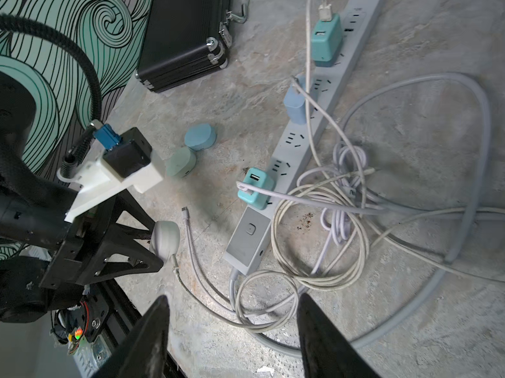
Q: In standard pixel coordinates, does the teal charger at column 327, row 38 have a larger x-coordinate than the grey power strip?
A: Yes
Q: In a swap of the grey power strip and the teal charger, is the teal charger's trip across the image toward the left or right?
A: Left
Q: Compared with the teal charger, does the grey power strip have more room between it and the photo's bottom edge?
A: No
